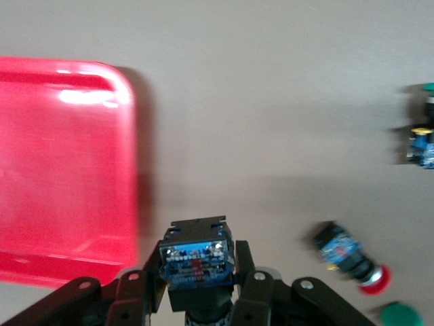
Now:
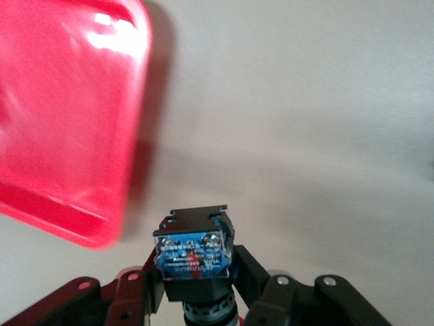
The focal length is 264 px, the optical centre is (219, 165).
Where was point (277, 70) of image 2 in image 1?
[242, 102]
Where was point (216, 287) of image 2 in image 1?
moved
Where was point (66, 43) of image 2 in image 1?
[57, 118]
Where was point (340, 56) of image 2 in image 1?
[290, 81]
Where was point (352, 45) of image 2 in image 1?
[297, 71]
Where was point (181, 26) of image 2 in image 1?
[155, 84]
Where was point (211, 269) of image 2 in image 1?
moved
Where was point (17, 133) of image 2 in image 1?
[25, 206]
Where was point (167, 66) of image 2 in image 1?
[150, 119]
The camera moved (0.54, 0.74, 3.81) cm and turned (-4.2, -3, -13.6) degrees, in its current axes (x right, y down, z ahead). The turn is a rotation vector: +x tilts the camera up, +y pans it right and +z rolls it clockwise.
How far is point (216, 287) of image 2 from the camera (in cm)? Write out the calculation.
Match in image 1: it moved, so can't triangulate
Depth by eye ≈ 12.3 cm
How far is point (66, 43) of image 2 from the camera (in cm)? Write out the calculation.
Match in image 1: (57, 118)
Lens distortion: small
Without the rotation = (57, 118) rotated by (4.2, 3, 13.6) degrees = (90, 64)
Shift in x = 90 - 66 = 24 px
Pixels from centre = 90 - 219 = -129 px
Depth = (focal length · move right - pixels from centre · move ahead) / shift = (264 · 0.54 - (-129) · 3.81) / 24 = (142.56 - (-491.49)) / 24 = 634.05 / 24 = 26.4 cm
